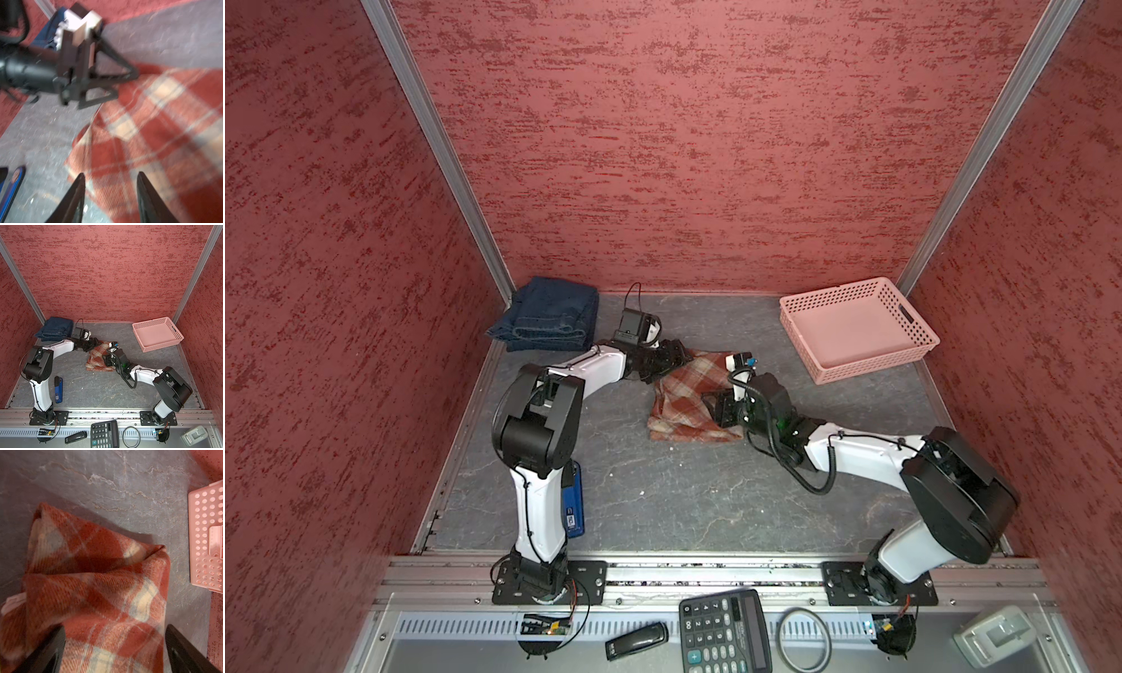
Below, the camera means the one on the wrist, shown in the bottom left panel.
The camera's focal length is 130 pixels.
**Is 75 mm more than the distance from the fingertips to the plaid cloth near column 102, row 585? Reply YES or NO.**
YES

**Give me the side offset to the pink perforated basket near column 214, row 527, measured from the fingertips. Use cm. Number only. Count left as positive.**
-23.2

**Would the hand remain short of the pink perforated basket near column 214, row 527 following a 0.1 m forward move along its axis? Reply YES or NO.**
YES

